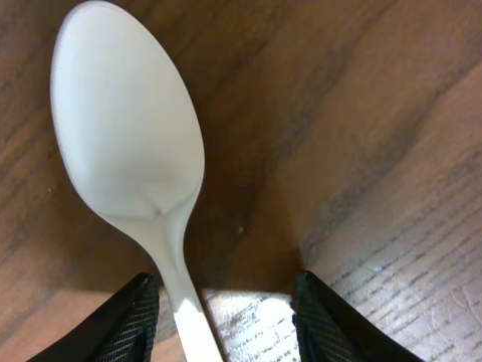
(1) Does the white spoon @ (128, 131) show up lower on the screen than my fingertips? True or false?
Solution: False.
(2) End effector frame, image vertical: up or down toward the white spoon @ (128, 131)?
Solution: Up.
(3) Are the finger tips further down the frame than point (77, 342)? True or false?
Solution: False.
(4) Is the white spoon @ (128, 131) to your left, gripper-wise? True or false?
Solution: True.
